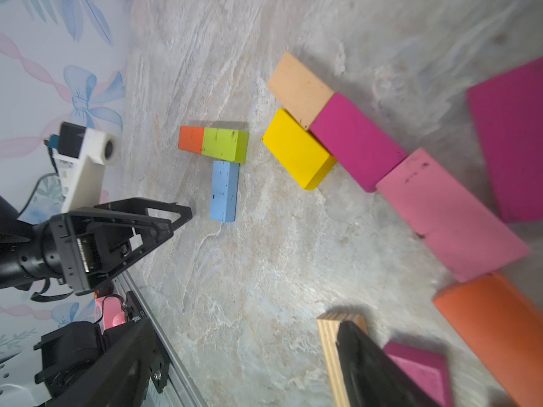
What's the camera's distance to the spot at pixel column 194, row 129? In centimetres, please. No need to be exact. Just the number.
27
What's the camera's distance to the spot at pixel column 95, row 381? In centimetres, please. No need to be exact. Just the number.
6
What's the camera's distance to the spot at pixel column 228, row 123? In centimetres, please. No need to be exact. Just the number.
25
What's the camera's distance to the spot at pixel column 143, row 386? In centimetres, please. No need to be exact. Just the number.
8
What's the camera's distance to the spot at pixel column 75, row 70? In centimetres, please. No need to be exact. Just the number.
46
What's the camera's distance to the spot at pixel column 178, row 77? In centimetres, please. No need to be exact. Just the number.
32
